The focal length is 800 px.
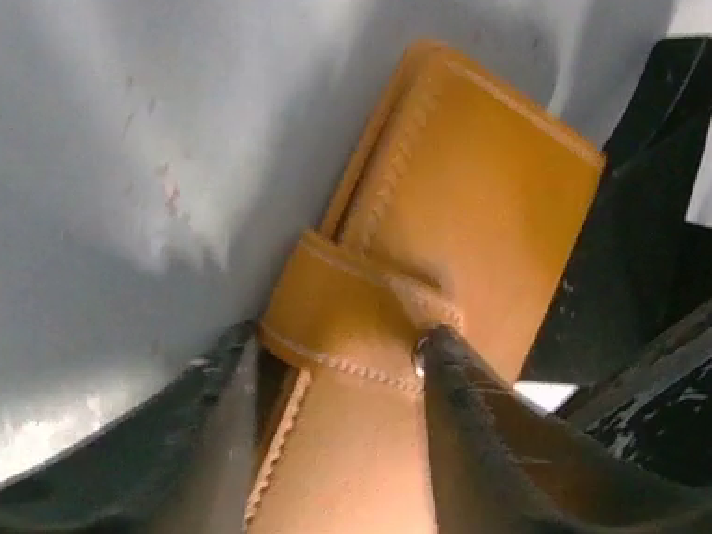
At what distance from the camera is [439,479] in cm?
12.4

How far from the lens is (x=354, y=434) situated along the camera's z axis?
157 mm

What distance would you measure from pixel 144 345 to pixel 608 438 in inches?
3.30

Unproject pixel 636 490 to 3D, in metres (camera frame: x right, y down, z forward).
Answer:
(0.026, 0.020, 0.074)

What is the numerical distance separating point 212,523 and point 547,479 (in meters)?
0.04

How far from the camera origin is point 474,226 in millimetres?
162

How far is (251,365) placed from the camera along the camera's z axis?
13.1 cm

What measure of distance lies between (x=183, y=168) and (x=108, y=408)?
0.04 meters

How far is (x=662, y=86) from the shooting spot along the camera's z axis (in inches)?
8.58

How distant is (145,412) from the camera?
0.10 meters

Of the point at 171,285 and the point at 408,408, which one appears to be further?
the point at 408,408

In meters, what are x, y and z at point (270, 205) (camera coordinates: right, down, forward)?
(-0.015, -0.011, 0.141)

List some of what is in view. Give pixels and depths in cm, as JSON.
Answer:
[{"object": "card holder", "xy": [486, 203], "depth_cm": 16.2}]

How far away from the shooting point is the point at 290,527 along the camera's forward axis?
0.510 feet

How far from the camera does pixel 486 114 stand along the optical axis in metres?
0.15

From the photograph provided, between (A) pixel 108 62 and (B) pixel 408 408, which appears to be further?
(B) pixel 408 408

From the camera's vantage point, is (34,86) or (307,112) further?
(307,112)

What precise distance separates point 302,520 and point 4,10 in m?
0.11
